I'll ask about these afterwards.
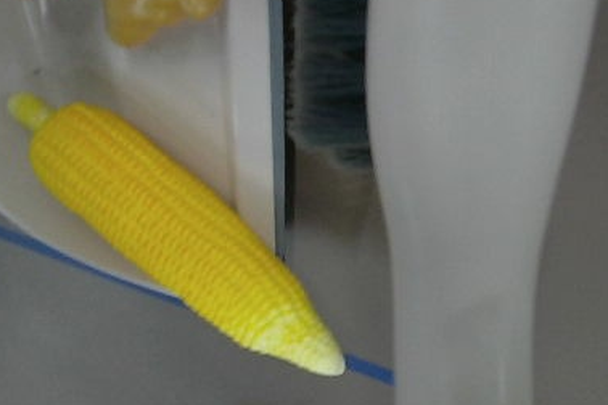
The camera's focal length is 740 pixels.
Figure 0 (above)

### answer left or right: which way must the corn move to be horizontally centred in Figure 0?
right

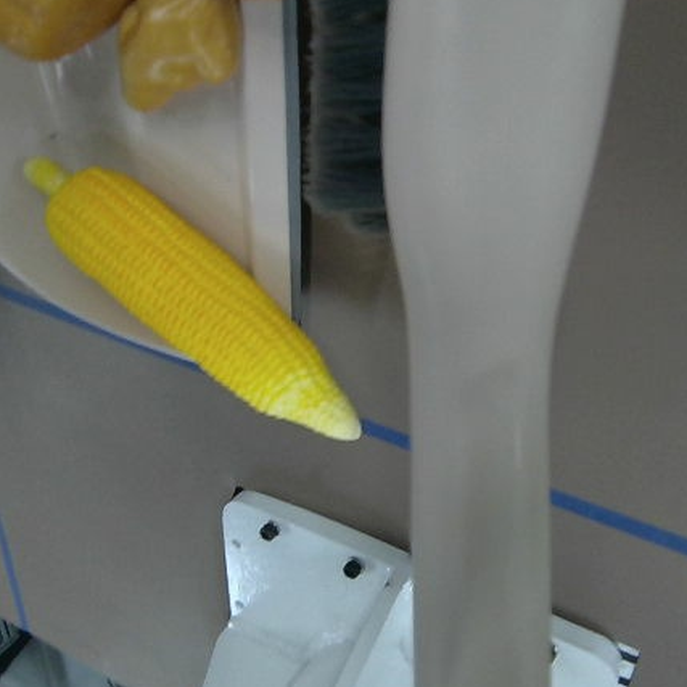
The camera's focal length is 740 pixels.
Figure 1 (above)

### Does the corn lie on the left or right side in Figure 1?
left

